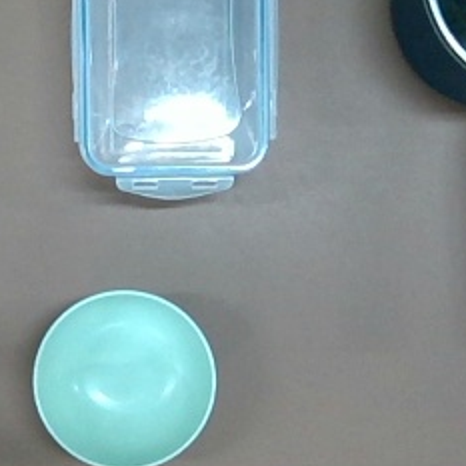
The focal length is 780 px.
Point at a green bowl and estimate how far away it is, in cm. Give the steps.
Position in the image: (125, 379)
Edges: (33, 381), (217, 381)
Apparent span = 217 − 33 = 184 px
Actual span ≈ 14.1 cm
Distance from the camera = focal length × actual span / apparent span = 780 × 14.1 / 184 = 59.8 cm
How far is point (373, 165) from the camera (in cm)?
60.0
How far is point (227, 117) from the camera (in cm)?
55.3
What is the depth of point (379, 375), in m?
0.62
